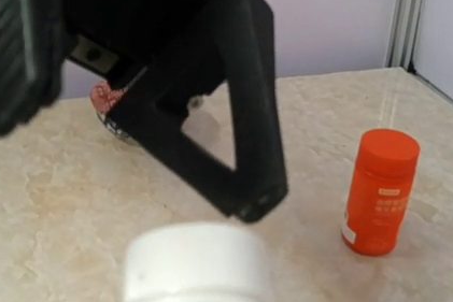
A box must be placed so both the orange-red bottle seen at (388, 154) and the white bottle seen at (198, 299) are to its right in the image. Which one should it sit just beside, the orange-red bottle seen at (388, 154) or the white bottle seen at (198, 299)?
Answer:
The white bottle.
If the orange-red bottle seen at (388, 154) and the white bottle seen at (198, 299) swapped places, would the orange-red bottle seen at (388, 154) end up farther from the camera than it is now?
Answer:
No.
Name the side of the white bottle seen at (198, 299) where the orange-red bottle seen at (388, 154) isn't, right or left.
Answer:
Left.
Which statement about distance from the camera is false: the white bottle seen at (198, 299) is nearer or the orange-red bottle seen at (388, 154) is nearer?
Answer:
The orange-red bottle is nearer.
